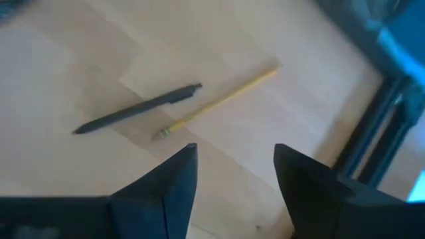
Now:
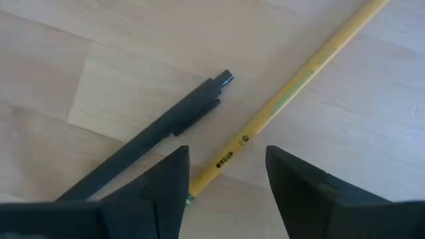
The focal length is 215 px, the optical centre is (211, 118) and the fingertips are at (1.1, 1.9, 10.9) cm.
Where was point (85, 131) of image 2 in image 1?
[125, 87]
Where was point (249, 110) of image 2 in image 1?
[206, 100]
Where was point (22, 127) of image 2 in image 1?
[93, 76]
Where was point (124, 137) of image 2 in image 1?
[143, 95]
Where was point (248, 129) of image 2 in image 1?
[203, 110]
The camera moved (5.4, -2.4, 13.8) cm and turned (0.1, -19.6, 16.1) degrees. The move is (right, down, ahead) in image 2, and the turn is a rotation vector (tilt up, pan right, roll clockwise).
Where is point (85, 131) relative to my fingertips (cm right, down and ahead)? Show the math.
Match in image 1: (125, 87)
Lens distortion: small
Without the rotation = (125, 87) rotated by (-0.1, 19.6, -16.1) degrees = (197, 103)
Shift in x = 197 - 85 = 112 px
Pixels from centre = 197 - 211 = -14 px
Depth = (focal length × move right - pixels from centre × move ahead) / shift = (215 × 5.4 - (-14) × 13.8) / 112 = (1161 - (-193.2)) / 112 = 1354.2 / 112 = 12.1 cm
Right of the camera = (x - centre x) × depth / focal length = (85 - 211) × 12.1 / 215 = -7.1 cm
Down from the camera = (y - centre y) × depth / focal length = (131 - 118) × 12.1 / 215 = 0.7 cm
From the fingertips = (right, down, depth) - fingertips = (-7.1, 0.7, 12.1) - (1.1, 1.9, 10.9) = (-8.2, -1.2, 1.2) cm
Would the fingertips close on that exact spot? no
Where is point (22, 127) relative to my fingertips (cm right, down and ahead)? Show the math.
Match in image 1: (93, 76)
Lens distortion: small
Without the rotation = (93, 76) rotated by (-0.1, 19.6, -16.1) degrees = (170, 102)
Shift in x = 170 - 22 = 148 px
Pixels from centre = 170 - 211 = -41 px
Depth = (focal length × move right - pixels from centre × move ahead) / shift = (215 × 5.4 - (-41) × 13.8) / 148 = (1161 - (-565.8)) / 148 = 1726.8 / 148 = 11.7 cm
Right of the camera ≈ -10.5 cm
Down from the camera ≈ 0.5 cm
From the fingertips = (right, down, depth) - fingertips = (-10.5, 0.5, 11.7) - (1.1, 1.9, 10.9) = (-11.6, -1.4, 0.8) cm
Would the fingertips close on that exact spot? no
